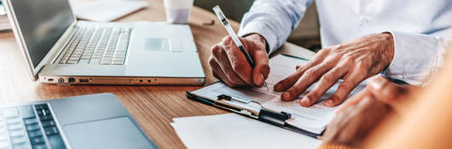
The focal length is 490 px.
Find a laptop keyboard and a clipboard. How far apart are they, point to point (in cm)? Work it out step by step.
Laptop keyboard: pixel (97, 46), depth ≈ 85.2 cm
Clipboard: pixel (252, 111), depth ≈ 67.2 cm
Offset across the image ≈ 27.8 cm
Depth offset = 85.2 - 67.2 = 18.0 cm
Total distance = √(offset across the image² + depth offset²) = √(27.8² + 18.0²) = 33.1 cm
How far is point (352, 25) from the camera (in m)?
1.100
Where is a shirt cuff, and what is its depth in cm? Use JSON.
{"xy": [412, 57], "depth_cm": 80.4}
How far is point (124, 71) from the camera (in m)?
0.755
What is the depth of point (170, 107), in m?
0.700
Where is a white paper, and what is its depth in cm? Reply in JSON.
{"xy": [273, 97], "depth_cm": 72.3}
